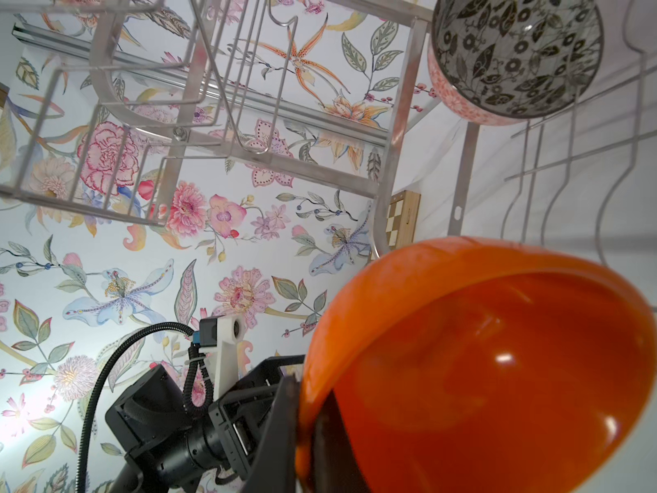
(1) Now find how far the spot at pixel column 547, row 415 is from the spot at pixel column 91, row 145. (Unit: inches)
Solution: The Euclidean distance from the spot at pixel column 91, row 145 to the spot at pixel column 547, row 415 measures 34.4 inches.
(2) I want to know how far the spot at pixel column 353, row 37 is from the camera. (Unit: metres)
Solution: The range from the camera to the spot at pixel column 353, row 37 is 0.471 metres.
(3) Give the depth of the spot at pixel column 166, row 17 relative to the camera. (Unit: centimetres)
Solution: In camera coordinates, the spot at pixel column 166, row 17 has a depth of 48.7 centimetres.
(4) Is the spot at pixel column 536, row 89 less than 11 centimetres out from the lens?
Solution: No.
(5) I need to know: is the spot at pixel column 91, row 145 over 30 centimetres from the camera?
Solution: Yes.
